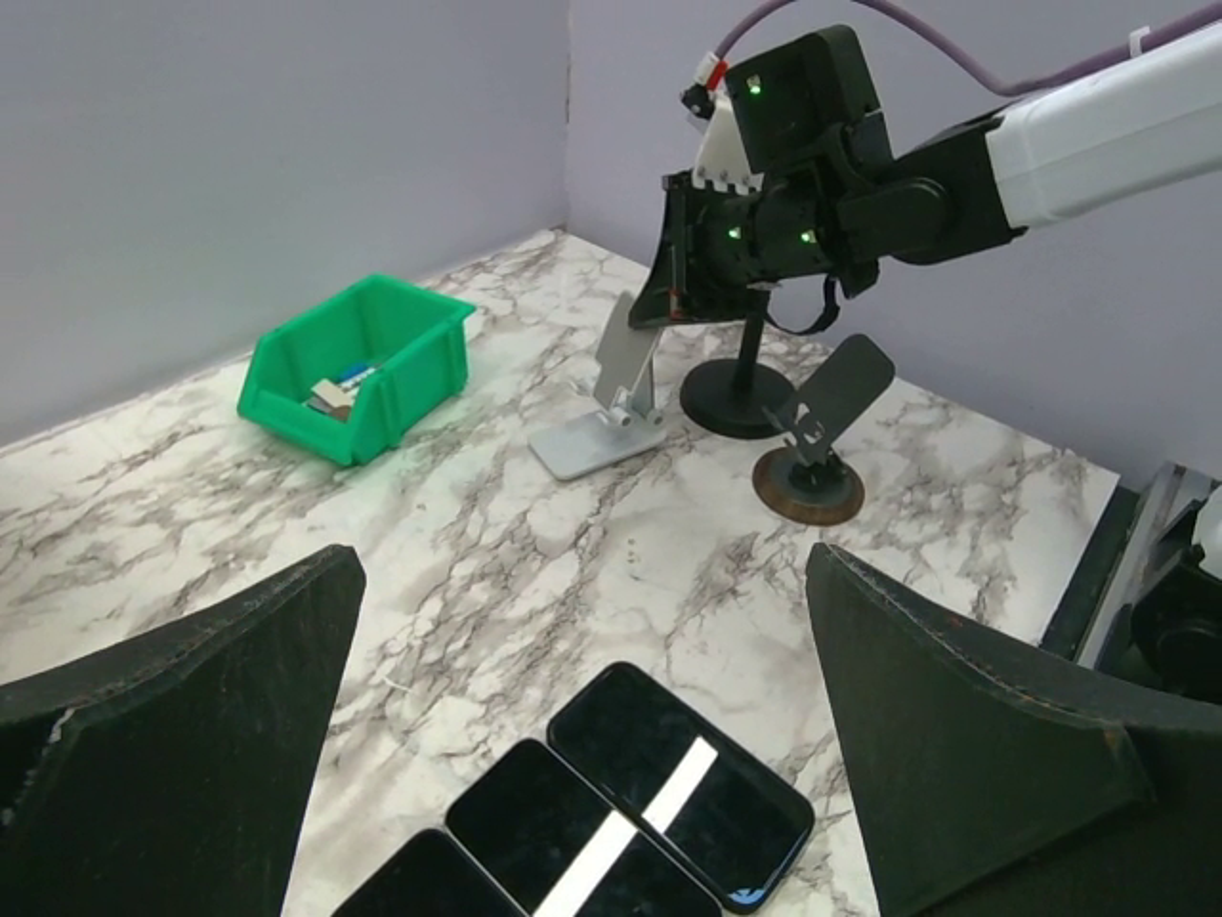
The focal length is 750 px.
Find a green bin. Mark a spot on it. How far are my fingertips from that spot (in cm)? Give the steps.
Where the fingertips would meet: pixel (583, 563), depth ≈ 14.9 cm
Green bin: pixel (392, 325), depth ≈ 71.0 cm
Forward = object depth − fingertip depth = 71.0 − 14.9 = 56.1 cm
Right of the fingertips ≈ -20.7 cm
Down from the fingertips ≈ -15.4 cm
Distance = √(forward² + right² + down²) = √(56.1² + (-20.7)² + (-15.4)²) = 61.7 cm
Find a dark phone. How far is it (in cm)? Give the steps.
Position in the image: (736, 826)
Edges: (585, 688), (785, 871)
Span in the image = √((785 − 585)² + (871 − 688)²) = 271 px
Real span ≈ 15.0 cm
Depth = focal length × real span ÷ span in the image = 750 × 15.0 ÷ 271 = 41.5 cm
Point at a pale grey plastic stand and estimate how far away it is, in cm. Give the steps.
Position in the image: (621, 430)
Edges: (572, 478), (658, 343)
Span in the image = √((658 − 572)² + (478 − 343)²) = 160 px
Real span ≈ 13.4 cm
Depth = focal length × real span ÷ span in the image = 750 × 13.4 ÷ 160 = 62.8 cm
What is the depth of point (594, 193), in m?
0.969
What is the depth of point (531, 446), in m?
0.648
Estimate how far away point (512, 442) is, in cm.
65.5
